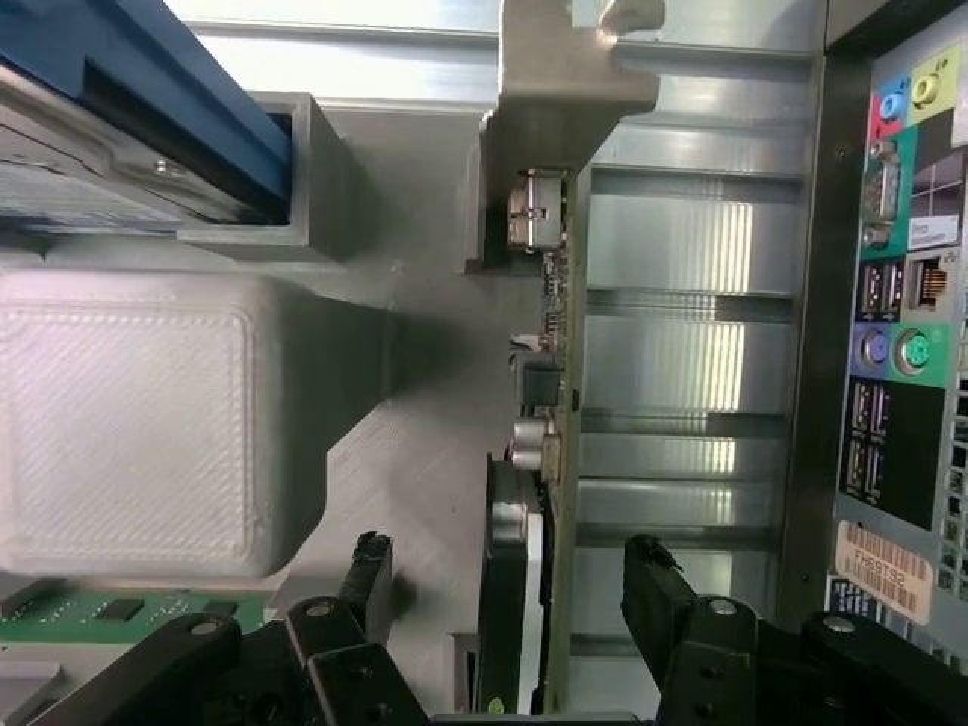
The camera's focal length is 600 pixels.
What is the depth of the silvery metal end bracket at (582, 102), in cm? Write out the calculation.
Real size ≈ 1.9 cm
Endpoints: (498, 102), (655, 102)
Size in pixels = 655 − 498 = 157 px
Distance from the camera = focal length × real size ÷ size in pixels = 600 × 1.9 ÷ 157 = 7.3 cm
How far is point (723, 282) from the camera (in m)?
0.198
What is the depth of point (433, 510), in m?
0.197
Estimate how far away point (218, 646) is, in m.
0.090
